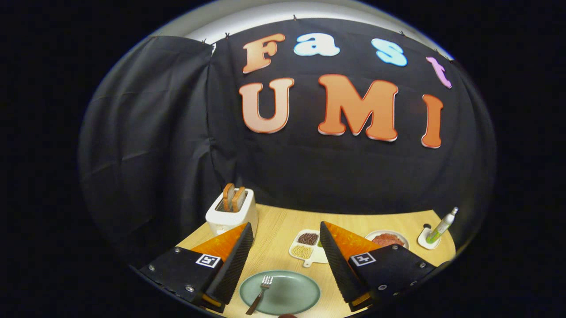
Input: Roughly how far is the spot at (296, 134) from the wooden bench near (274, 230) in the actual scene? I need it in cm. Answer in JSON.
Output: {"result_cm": 49.9}
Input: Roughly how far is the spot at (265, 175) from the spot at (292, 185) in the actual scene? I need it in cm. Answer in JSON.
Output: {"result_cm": 16.4}
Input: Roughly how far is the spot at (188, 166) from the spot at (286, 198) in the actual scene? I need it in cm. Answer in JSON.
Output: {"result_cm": 61.1}
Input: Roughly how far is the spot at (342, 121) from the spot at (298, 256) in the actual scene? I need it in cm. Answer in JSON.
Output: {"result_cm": 62.0}
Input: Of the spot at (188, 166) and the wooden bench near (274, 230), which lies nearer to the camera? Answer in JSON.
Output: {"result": "wooden bench near (274, 230)"}
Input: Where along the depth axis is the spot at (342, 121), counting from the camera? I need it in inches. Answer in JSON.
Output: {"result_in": 22.3}
